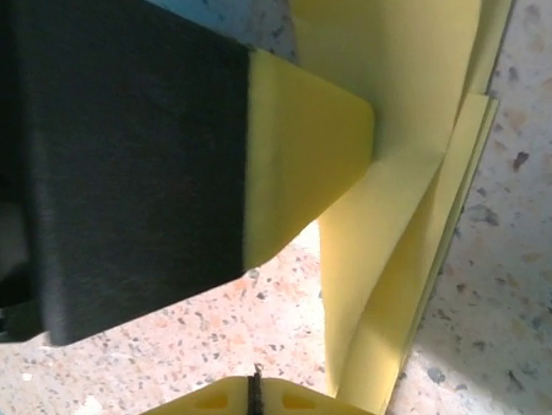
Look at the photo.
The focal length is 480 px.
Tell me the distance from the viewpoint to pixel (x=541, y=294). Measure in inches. 4in.
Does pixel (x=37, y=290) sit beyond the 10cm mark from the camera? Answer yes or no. No.
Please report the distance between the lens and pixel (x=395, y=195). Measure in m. 0.10m.
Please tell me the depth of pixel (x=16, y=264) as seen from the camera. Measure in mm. 79mm.
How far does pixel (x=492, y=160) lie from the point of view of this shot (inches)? 4in.
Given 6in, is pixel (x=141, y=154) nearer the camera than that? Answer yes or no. Yes.
